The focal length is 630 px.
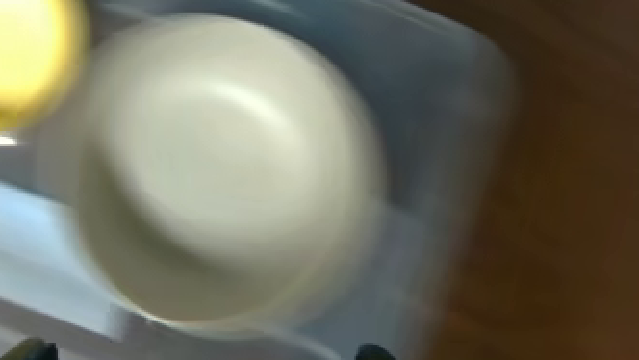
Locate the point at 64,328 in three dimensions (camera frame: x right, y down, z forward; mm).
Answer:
(-169, 99, 394)

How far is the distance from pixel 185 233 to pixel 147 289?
48 mm

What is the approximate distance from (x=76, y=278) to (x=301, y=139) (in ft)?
0.578

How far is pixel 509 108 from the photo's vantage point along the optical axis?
48.6 centimetres

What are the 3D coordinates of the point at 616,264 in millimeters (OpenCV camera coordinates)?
(209, 60, 499)

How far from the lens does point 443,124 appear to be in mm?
466

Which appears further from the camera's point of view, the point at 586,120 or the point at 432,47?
the point at 586,120

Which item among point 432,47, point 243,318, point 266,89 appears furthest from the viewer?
point 432,47

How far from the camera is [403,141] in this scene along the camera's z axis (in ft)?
1.498

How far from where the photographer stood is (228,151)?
37.8 centimetres

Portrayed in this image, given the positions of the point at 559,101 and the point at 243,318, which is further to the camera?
the point at 559,101

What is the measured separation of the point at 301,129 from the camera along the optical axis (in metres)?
0.375

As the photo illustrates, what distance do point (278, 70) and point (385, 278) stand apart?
0.176 metres

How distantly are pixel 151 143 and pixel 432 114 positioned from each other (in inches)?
8.06

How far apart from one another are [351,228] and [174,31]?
0.147m

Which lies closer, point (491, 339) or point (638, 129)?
point (491, 339)

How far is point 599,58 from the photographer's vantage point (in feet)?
1.665

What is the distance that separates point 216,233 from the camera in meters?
0.375

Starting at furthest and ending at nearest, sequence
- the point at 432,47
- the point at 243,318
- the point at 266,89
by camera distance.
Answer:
1. the point at 432,47
2. the point at 266,89
3. the point at 243,318

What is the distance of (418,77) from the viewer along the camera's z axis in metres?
0.460

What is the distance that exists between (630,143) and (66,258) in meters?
0.416

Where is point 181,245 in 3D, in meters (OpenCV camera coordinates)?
(-0.083, 0.039, 0.368)

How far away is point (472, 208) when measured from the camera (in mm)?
474
